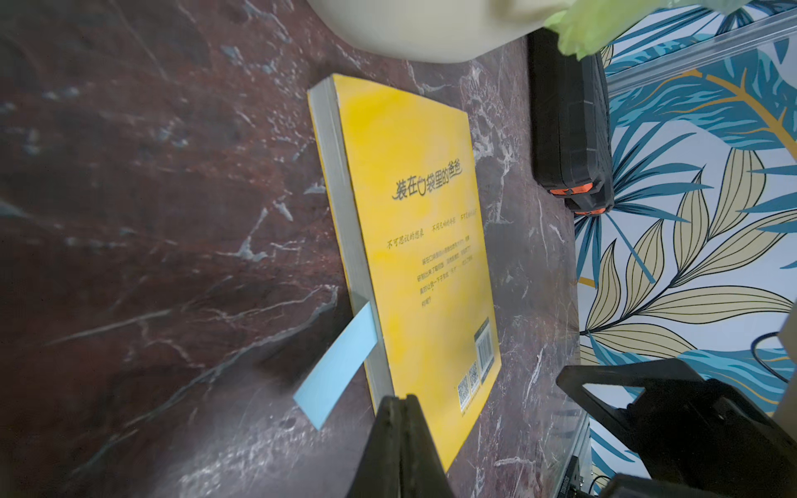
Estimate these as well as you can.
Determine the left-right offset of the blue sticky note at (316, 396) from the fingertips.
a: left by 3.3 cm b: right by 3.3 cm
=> a
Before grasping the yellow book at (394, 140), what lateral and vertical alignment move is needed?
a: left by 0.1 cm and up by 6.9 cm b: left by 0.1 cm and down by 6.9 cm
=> a
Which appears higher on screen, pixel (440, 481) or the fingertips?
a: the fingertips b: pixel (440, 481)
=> a
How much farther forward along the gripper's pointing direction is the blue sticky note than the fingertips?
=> 1.3 cm
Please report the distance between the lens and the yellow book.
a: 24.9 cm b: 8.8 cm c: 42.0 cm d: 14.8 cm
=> d
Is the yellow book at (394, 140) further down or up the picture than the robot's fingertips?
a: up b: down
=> a
